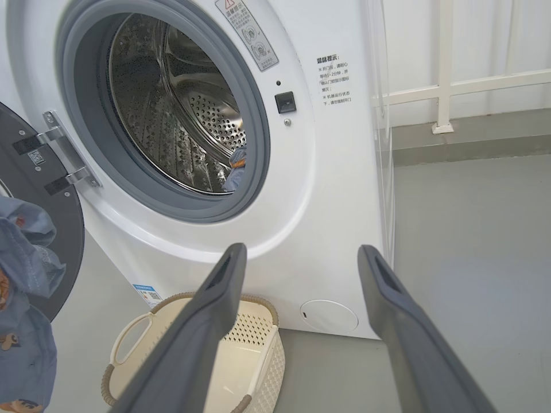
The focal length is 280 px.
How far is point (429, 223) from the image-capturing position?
73.7 centimetres

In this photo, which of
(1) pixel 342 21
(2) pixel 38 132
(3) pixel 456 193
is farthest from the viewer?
(3) pixel 456 193

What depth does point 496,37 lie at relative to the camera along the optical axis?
0.824m

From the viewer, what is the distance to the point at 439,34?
86.4cm

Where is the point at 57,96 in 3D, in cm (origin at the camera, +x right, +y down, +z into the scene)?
(-33.5, -17.1, 44.0)

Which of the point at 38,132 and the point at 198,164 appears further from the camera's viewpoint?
the point at 198,164

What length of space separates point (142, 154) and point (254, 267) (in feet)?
1.023

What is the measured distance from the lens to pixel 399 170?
1.018 metres

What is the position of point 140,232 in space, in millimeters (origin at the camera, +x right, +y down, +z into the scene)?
(-260, 49, 561)

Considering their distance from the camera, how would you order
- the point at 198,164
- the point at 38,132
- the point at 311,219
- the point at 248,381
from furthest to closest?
1. the point at 198,164
2. the point at 248,381
3. the point at 38,132
4. the point at 311,219

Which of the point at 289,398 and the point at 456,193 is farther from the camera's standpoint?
the point at 456,193

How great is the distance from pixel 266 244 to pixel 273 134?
0.606 ft

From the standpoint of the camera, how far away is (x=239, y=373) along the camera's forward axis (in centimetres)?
56.0

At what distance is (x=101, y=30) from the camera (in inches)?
15.24

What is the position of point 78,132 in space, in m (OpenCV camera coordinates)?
(-0.321, -0.121, 0.469)

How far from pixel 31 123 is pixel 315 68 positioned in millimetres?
478

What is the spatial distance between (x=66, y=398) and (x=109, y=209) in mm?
445

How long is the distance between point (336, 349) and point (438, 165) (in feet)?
2.533

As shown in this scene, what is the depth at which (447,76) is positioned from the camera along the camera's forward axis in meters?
0.908

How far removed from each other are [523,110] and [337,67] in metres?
1.133

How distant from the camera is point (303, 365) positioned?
1.744ft

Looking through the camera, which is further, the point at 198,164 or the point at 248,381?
the point at 198,164

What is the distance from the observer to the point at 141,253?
58.3 centimetres
